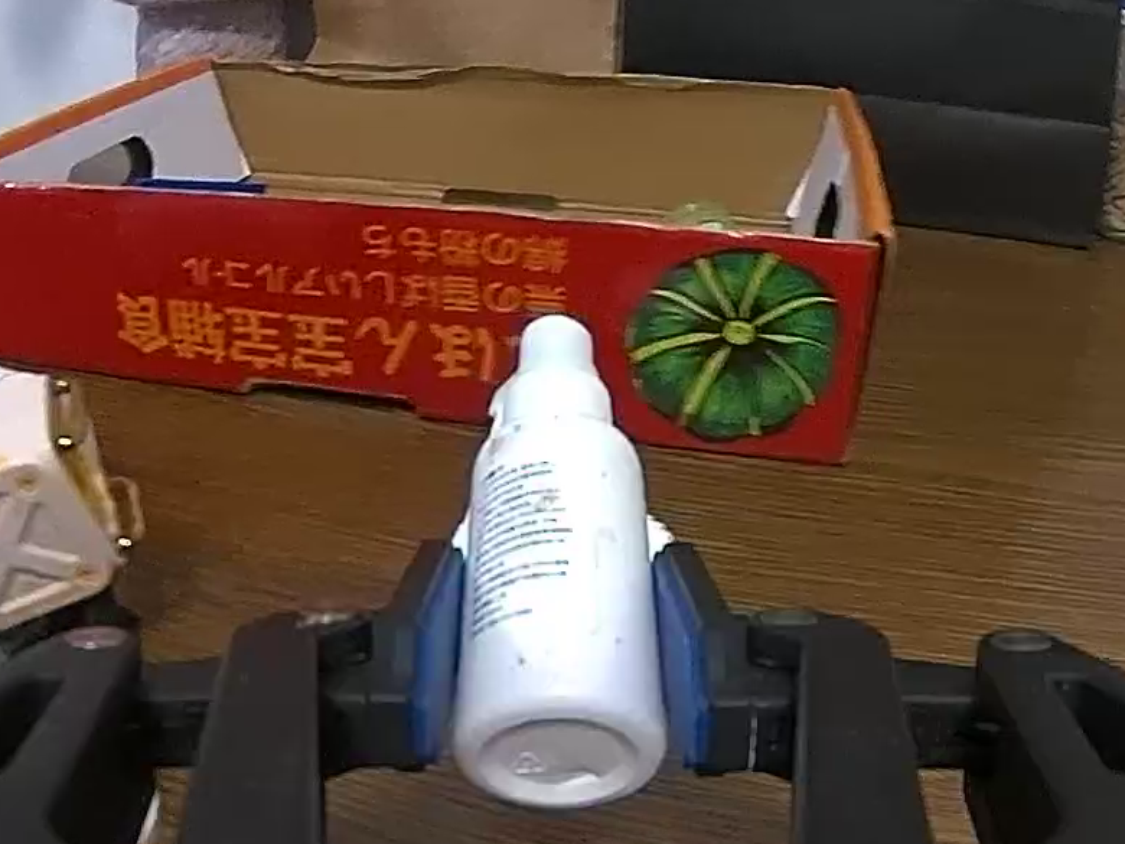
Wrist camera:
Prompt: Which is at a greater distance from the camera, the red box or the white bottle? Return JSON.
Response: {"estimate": "red box"}

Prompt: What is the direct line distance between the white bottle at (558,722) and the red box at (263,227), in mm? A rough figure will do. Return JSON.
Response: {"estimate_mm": 232}

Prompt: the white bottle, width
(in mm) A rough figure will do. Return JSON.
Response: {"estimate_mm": 23}

